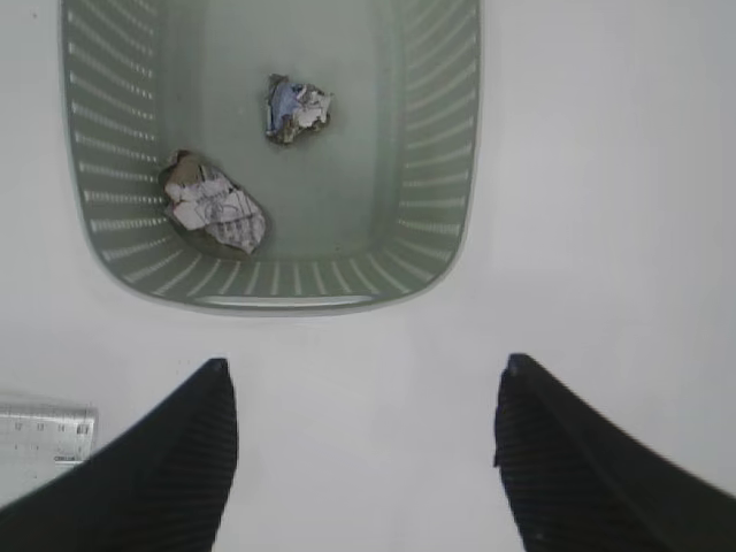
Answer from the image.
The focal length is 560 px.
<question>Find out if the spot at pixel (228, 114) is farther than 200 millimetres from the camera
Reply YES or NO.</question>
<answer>YES</answer>
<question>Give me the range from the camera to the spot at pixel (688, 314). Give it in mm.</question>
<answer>Approximately 347 millimetres</answer>
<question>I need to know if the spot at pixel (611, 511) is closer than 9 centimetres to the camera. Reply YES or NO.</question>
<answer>YES</answer>
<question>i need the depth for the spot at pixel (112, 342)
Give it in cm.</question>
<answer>Approximately 29.6 centimetres</answer>
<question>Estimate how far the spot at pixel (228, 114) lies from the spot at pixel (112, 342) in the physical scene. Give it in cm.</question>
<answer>Approximately 13.3 centimetres</answer>
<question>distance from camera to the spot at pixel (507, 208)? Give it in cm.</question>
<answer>Approximately 32.8 centimetres</answer>
